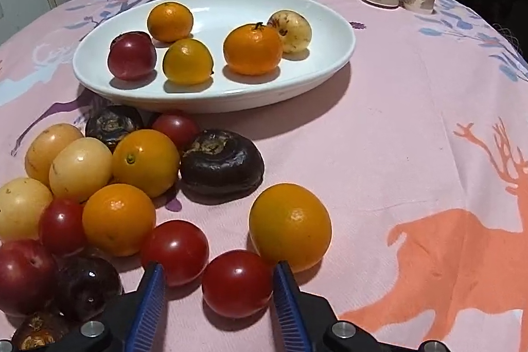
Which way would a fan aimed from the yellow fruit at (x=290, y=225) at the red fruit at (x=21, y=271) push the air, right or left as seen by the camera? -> left
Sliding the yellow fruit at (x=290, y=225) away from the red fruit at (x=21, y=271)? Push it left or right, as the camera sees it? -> right
